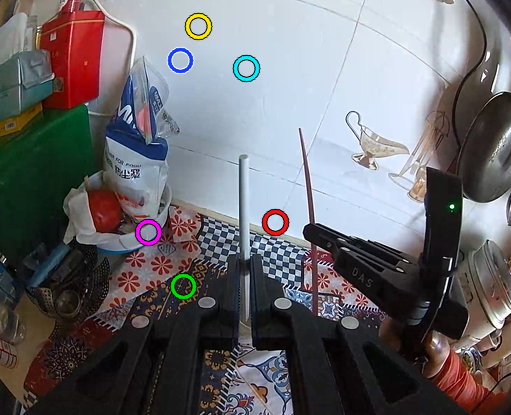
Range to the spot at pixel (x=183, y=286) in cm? about 36.1 cm
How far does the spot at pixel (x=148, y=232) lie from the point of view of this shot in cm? about 31.9 cm
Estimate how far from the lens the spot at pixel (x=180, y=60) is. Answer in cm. about 27.0 cm
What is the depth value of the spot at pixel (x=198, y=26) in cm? about 23.1 cm
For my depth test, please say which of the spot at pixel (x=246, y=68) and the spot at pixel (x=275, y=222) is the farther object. the spot at pixel (x=275, y=222)
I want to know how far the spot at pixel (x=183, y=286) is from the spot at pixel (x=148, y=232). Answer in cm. about 11.9 cm
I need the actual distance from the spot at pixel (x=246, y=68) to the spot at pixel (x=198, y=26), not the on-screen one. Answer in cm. about 10.7 cm
